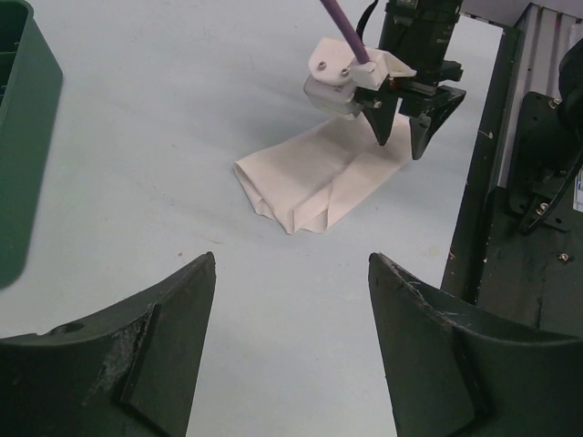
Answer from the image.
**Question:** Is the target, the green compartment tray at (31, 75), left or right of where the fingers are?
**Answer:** left

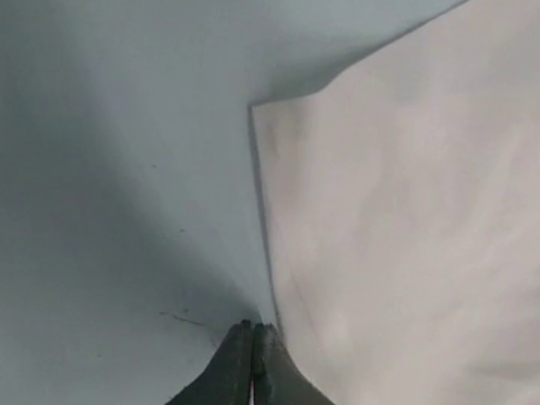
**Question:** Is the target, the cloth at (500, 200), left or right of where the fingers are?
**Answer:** right

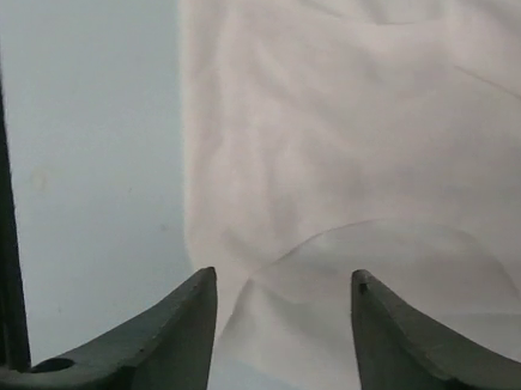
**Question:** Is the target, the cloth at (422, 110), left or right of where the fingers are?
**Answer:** right

